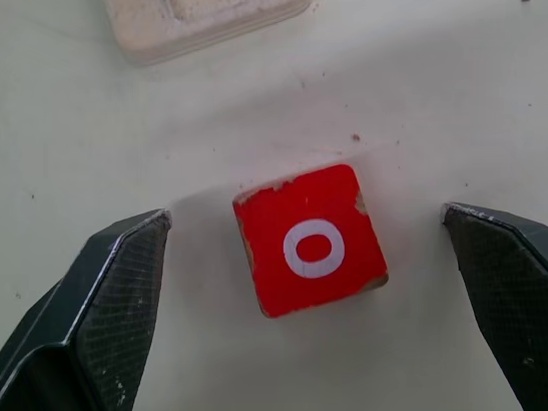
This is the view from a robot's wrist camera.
Give an estimate of the distance between the spot at x=14, y=124 and the spot at x=483, y=190. Give it in cm. Round it. Tell me briefly.
They're about 13cm apart.
I'm wondering how far the spot at x=328, y=37 is from the spot at x=410, y=174. Give it in cm. Round it. Tell me briefly.
The distance is about 5cm.
What's the length of the vector from the spot at x=386, y=196 to the spot at x=46, y=39, in cm? Round it. Tell me briefly.
They're about 11cm apart.
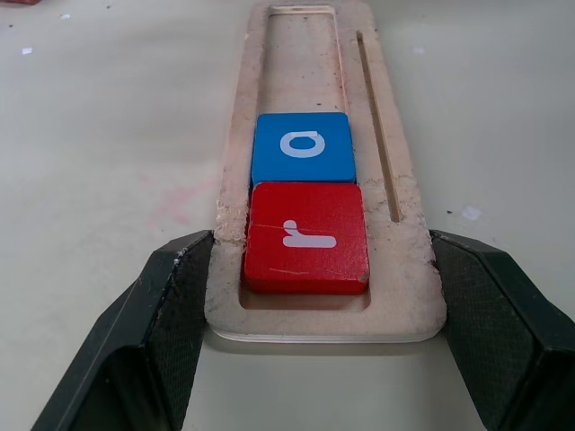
Give an estimate of the distance between the spot at x=393, y=350 and the spot at x=277, y=164. Give it in cm. Round it. Tell me briefly.
They're about 6cm apart.
I'm wondering how far the spot at x=271, y=225 is from the spot at x=410, y=289. Give it in cm. Round it. Tell me briefly.
The distance is about 4cm.
What's the length of the vector from the spot at x=303, y=253 to the spot at x=499, y=268, in cm? Round it. Tell me briefly.
They're about 4cm apart.
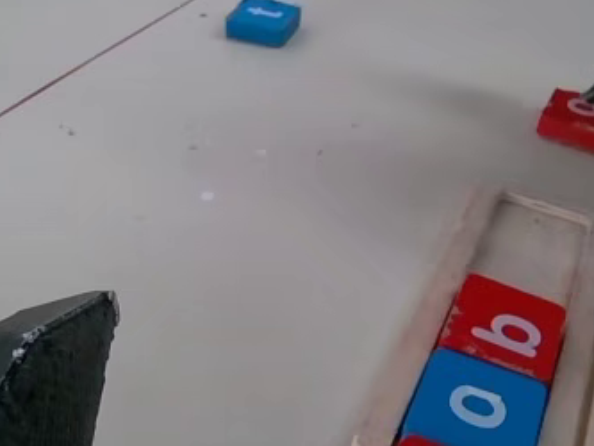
Give an estimate of the distance between the spot at x=498, y=400 and the spot at x=434, y=198. Give it in cm. Round it. Tell me briefly.
They're about 9cm apart.
I'm wondering how far the spot at x=416, y=259 is from the spot at x=354, y=439. Give it in cm. Round it. Tell me briefly.
The distance is about 7cm.
What's the length of the vector from the spot at x=536, y=140 to the spot at x=391, y=309, in cm? Round it. Tell me briefly.
They're about 12cm apart.
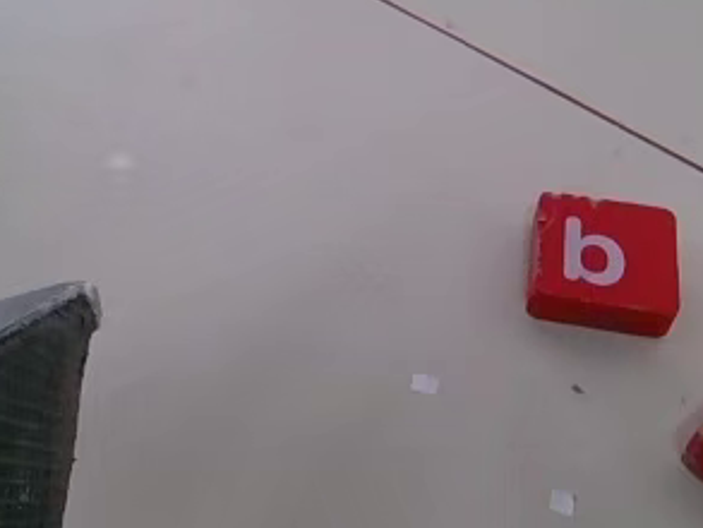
Give an estimate of the distance between the spot at x=104, y=178 and the spot at x=17, y=10. Give it in cm. Round it. Tell me briefly.
They're about 7cm apart.
I'm wondering how far the spot at x=457, y=234 is from the spot at x=22, y=450. Give it in cm. Round it. Tell me briefly.
The distance is about 15cm.
What's the length of the vector from the spot at x=428, y=90 to the spot at x=685, y=188, in cm? Round it. Tell me briefly.
They're about 7cm apart.
